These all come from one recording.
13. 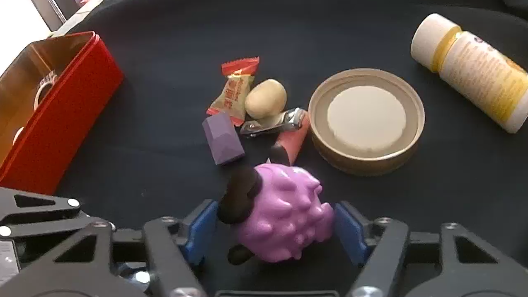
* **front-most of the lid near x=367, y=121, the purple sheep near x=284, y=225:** the purple sheep
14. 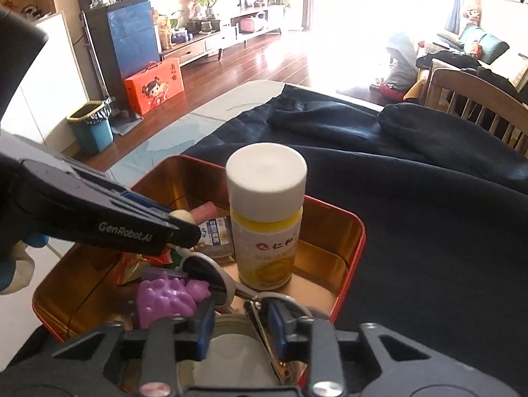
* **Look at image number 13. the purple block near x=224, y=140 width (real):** 2.2 cm
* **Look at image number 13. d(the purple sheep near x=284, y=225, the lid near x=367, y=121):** 9.8 cm
